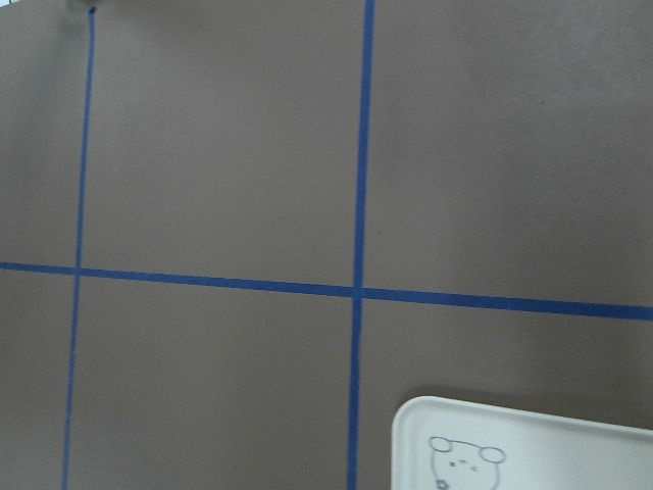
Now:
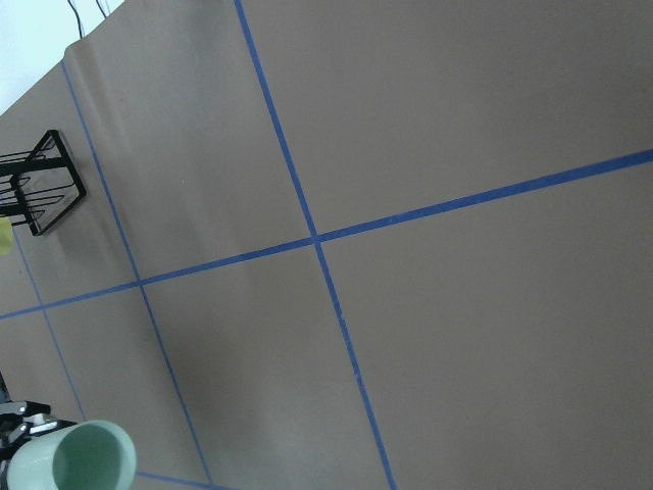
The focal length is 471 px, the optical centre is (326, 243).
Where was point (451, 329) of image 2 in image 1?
[146, 390]
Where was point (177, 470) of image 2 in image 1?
out of view
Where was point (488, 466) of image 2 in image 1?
out of view
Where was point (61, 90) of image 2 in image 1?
out of view
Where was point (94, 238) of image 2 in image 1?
out of view
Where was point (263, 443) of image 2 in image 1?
out of view
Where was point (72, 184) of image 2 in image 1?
out of view
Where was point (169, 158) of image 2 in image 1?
out of view
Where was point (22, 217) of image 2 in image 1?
out of view
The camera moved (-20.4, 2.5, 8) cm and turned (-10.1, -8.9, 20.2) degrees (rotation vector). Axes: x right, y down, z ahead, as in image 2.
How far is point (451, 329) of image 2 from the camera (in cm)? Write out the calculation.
In image 1: (146, 390)
Lens distortion: small
With the camera's turn undone = (146, 390) rotated by (10.1, 8.9, -20.2) degrees = (273, 336)
Shift in x = 273 - 451 = -178 px
Pixels from centre = 273 - 326 = -53 px
Depth = (focal length * move right - pixels from centre * move ahead) / shift = (471 * (-20.4) - (-53) * 8) / (-178) = (-9608.4 - (-424)) / (-178) = -9184.4 / (-178) = 51.6 cm
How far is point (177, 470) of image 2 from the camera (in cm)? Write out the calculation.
In image 1: out of view, so can't triangulate
Depth by eye ~ 90.9 cm
